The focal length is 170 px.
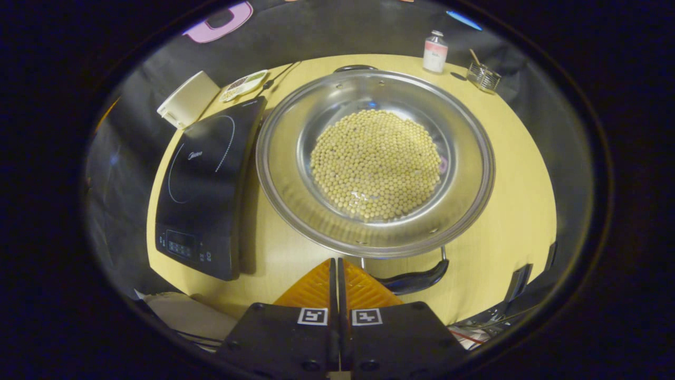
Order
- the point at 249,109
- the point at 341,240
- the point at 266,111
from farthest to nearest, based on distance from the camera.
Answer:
the point at 266,111, the point at 249,109, the point at 341,240

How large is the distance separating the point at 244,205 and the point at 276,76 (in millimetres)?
404

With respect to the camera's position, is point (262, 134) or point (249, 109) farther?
point (249, 109)

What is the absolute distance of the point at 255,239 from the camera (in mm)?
215

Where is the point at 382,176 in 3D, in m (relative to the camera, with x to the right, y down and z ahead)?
(0.057, -0.026, 0.215)

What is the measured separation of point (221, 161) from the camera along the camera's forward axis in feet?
0.658

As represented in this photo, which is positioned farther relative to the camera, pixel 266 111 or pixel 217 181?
pixel 266 111

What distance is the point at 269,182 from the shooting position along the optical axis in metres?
0.158

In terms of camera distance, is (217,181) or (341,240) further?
(217,181)

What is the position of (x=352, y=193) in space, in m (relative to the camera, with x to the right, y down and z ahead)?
(0.018, -0.001, 0.212)

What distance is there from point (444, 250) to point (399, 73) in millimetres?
297

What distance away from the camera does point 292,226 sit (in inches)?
5.35

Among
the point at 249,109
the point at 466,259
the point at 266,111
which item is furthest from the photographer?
the point at 266,111

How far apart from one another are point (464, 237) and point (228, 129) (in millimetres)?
411

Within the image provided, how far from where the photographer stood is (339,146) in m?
0.236

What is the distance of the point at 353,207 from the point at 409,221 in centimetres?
7.1

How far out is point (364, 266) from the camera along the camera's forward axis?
0.187 m

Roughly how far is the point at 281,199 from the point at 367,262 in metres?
0.131

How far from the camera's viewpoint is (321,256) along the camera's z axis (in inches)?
7.87

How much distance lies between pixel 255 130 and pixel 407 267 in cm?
31.1

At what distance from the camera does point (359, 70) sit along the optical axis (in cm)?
19.3

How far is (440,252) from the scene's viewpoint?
0.588ft

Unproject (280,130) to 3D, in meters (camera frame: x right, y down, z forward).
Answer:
(-0.075, -0.093, 0.195)
